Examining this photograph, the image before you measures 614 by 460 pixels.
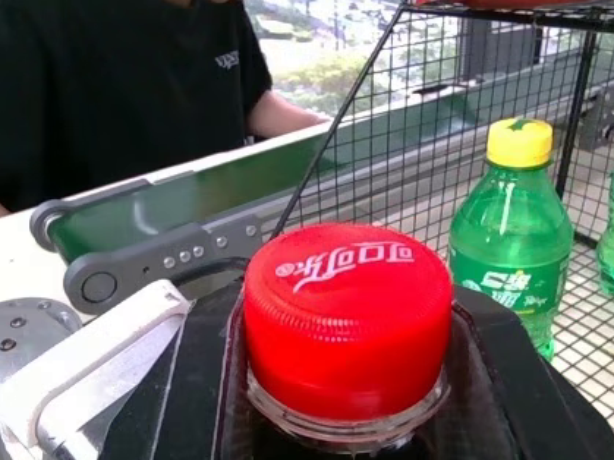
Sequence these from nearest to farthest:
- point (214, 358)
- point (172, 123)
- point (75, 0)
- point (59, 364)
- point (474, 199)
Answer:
point (214, 358), point (59, 364), point (474, 199), point (75, 0), point (172, 123)

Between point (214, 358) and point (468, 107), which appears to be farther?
point (468, 107)

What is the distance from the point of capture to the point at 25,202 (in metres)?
0.683

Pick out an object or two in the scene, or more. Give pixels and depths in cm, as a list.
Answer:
- person [78, 76]: 69.5 cm
- red cap [346, 318]: 6.7 cm

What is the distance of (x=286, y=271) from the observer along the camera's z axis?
7.5 centimetres

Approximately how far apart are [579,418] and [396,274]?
26mm

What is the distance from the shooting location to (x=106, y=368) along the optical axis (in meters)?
0.129

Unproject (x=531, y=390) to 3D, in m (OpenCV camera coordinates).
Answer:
(0.025, 0.018, 0.063)

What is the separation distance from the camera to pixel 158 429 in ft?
0.193

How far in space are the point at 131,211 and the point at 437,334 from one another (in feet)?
1.300

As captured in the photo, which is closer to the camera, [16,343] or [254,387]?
[254,387]

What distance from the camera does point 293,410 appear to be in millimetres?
71

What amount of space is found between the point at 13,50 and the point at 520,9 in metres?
0.573

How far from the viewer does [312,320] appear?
6.7 centimetres

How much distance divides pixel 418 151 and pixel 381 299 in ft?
1.393

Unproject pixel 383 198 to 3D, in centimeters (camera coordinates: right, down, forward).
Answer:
(6.2, -2.6, 48.3)

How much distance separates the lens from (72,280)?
1.116 feet

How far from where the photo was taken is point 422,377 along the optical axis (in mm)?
71
